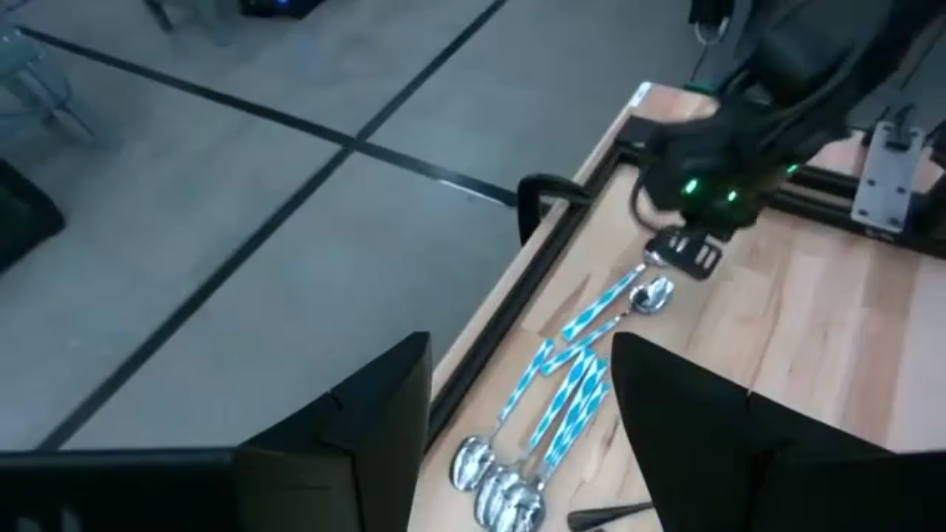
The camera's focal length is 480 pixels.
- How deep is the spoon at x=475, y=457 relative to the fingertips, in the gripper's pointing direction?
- It's 276 millimetres.
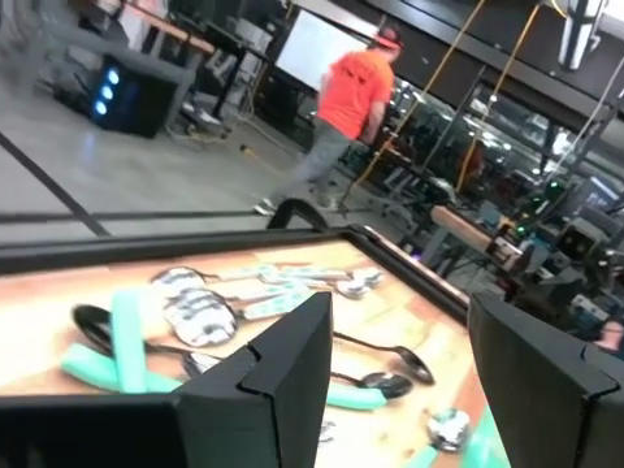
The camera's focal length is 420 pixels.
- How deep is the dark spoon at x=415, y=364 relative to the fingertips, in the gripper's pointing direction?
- It's 324 millimetres.
